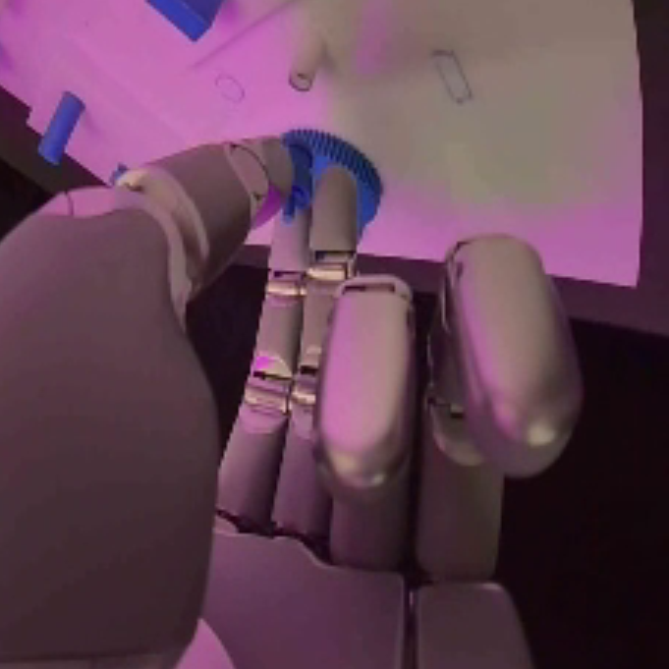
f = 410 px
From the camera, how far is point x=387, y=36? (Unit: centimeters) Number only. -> 12.4
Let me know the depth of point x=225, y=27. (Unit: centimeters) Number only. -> 13.1
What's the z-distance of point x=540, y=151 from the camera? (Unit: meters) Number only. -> 0.143
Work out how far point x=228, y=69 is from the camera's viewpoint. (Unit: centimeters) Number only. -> 16.0
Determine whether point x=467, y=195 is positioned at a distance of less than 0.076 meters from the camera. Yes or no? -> No.
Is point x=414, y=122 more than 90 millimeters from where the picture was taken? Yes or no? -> Yes.
